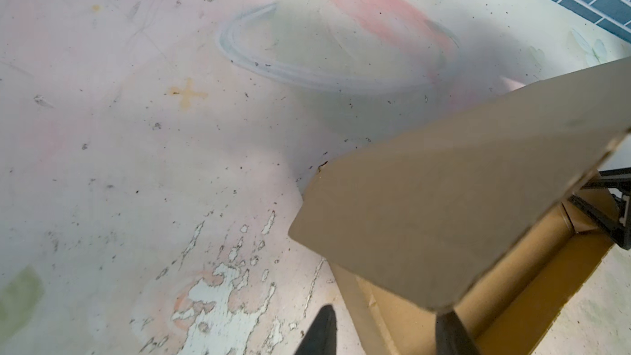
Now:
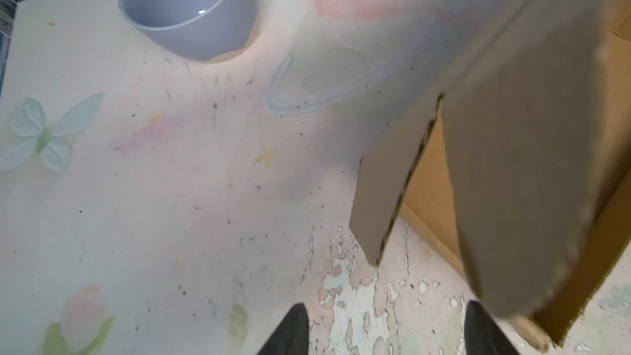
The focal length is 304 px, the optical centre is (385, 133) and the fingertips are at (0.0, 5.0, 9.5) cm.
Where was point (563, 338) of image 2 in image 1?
out of view
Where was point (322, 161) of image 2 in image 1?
[257, 139]
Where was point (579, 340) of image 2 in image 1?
out of view
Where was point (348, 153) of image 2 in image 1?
[292, 146]
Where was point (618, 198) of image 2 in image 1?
[501, 322]
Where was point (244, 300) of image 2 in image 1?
[50, 270]
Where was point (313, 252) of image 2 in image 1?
[195, 243]
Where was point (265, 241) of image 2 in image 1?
[131, 200]
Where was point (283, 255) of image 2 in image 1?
[149, 229]
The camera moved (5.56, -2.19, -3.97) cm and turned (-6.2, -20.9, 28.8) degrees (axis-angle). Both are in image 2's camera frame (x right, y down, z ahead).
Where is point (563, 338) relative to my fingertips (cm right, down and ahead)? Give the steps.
In image 1: out of view, so can't triangulate
Depth ≈ 18.1 cm
Right of the camera ≈ 10.7 cm
Down from the camera ≈ 11.4 cm
Offset = (right, down, depth) - fingertips = (10.7, 11.4, 18.1) - (0.0, 5.0, 9.5) = (10.7, 6.4, 8.6) cm
If I closed now, would that point be between the fingertips? no
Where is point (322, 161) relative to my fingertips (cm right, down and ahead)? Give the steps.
In image 1: (257, 139)
Lens distortion: small
Corrected for the turn = (257, 139) rotated by (6.2, 20.9, -28.8) degrees = (380, 138)
Shift in x = 380 - 322 = 58 px
Pixels from centre = 380 - 385 = -5 px
Depth = (focal length · move right - pixels from centre · move ahead) / shift = (304 · 5.56 - (-5) · (-3.97)) / 58 = (1690.24 - 19.85) / 58 = 1670.39 / 58 = 28.8 cm
Right of the camera ≈ -6.0 cm
Down from the camera ≈ 2.5 cm
Offset = (right, down, depth) - fingertips = (-6.0, 2.5, 28.8) - (0.0, 5.0, 9.5) = (-6.0, -2.5, 19.3) cm
If I closed now, would that point be between the fingertips? no
